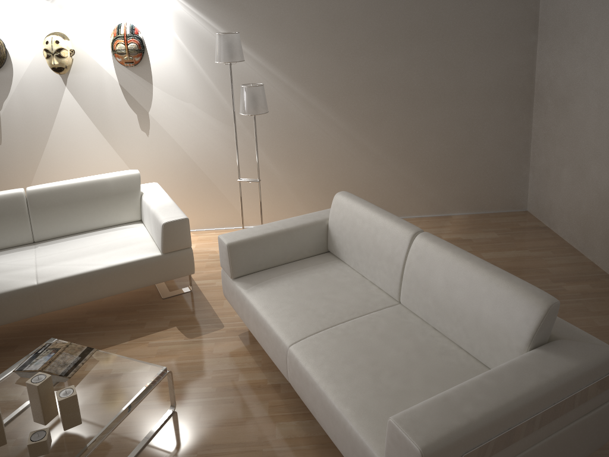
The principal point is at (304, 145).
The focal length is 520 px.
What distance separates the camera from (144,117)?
13.9 feet

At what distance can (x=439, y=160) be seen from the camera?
4.44 m

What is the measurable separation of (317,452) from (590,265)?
2426 millimetres

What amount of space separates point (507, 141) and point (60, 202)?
11.5 ft

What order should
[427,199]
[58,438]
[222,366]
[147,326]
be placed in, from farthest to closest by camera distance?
1. [427,199]
2. [147,326]
3. [222,366]
4. [58,438]

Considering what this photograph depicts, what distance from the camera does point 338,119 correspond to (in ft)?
14.1

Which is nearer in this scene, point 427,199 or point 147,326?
point 147,326

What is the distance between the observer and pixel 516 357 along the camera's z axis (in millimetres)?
1900

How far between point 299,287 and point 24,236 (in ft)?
6.30

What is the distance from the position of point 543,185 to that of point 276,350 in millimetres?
2900

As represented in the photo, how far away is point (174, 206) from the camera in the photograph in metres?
3.43

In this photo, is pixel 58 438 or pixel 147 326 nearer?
pixel 58 438

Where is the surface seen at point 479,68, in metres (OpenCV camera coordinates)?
(1.43, -0.63, 4.27)

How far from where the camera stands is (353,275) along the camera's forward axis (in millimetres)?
2791

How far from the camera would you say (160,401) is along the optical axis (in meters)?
2.49

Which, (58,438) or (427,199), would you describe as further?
(427,199)

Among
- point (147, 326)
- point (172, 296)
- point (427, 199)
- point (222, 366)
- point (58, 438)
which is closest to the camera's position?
point (58, 438)

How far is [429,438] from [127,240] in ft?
7.95

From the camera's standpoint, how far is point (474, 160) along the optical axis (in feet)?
14.6

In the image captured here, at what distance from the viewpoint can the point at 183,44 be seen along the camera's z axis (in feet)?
13.5

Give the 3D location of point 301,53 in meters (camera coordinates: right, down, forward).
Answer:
(-0.03, -0.73, 4.17)

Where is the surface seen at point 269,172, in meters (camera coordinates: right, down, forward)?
(-0.30, 0.23, 4.39)

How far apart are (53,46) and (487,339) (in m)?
3.57
